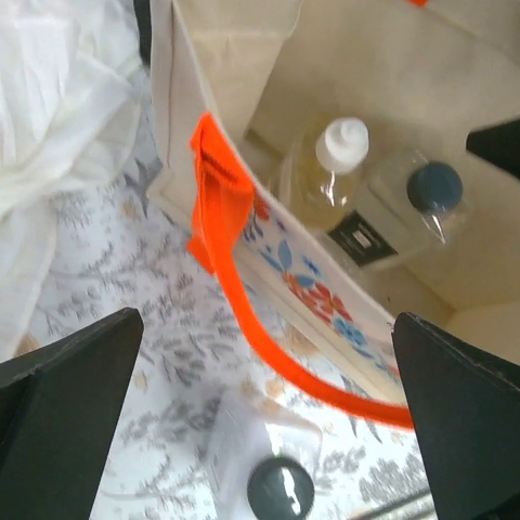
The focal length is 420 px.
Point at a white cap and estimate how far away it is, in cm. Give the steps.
Position in the image: (342, 143)
Opposite edges: (328, 169), (360, 120)
Apparent size = √((360 − 328)² + (169 − 120)²) = 59 px
Real size ≈ 3.6 cm
Depth = focal length × real size / apparent size = 420 × 3.6 / 59 = 25.6 cm
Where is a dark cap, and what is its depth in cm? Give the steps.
Position in the image: (281, 486)
Opposite edges: (247, 488), (313, 488)
Apparent size = 313 − 247 = 66 px
Real size ≈ 3.6 cm
Depth = focal length × real size / apparent size = 420 × 3.6 / 66 = 22.9 cm
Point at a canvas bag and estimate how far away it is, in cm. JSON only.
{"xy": [432, 73], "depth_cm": 28.3}
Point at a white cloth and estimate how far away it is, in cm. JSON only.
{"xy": [33, 100], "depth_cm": 37.2}
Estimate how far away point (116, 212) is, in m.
0.41
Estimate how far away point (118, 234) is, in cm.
40.2
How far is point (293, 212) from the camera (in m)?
0.31
